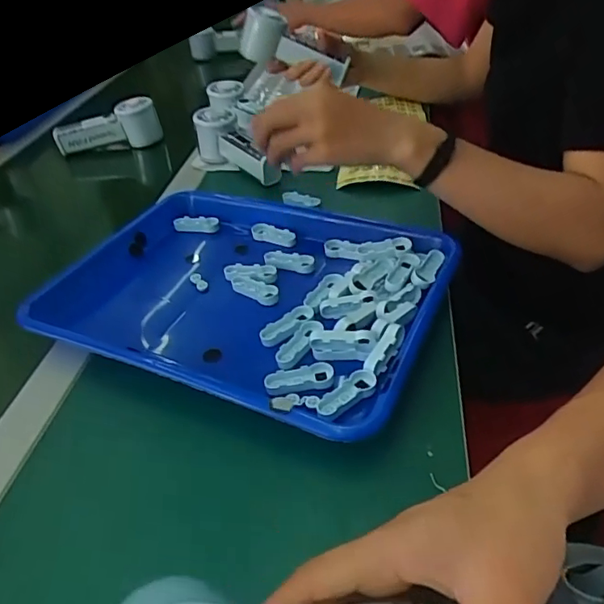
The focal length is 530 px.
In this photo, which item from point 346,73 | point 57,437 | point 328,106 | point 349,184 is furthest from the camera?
point 346,73

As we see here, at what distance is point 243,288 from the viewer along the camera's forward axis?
471 millimetres

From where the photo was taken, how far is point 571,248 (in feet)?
1.551

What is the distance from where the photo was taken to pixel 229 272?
48.4 cm

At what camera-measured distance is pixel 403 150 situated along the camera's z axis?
1.446 feet

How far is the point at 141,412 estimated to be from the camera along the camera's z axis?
1.276 feet

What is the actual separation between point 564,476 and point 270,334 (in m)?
0.241

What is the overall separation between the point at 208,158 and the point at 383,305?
34.8 cm

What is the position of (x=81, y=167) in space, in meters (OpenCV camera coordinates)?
(-0.310, -0.189, 0.744)

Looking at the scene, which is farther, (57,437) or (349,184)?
(349,184)

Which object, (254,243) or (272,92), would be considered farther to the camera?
(272,92)

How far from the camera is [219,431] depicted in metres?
0.374

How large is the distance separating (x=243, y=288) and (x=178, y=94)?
81.1 cm

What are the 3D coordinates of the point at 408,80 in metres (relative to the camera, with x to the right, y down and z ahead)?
(0.143, -0.299, 0.712)

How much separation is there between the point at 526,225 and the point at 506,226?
0.65 inches

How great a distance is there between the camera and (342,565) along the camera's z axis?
21.5 cm

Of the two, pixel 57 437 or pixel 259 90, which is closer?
pixel 57 437

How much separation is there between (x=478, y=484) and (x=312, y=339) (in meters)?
0.187

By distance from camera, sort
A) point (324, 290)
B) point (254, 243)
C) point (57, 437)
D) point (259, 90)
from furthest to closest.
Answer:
point (259, 90) → point (254, 243) → point (324, 290) → point (57, 437)

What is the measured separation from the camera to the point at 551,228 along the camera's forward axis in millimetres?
460

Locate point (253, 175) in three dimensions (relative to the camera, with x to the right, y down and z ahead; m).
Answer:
(-0.058, -0.150, 0.626)

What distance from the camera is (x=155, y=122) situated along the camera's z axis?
0.721 metres

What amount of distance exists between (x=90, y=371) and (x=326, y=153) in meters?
0.249
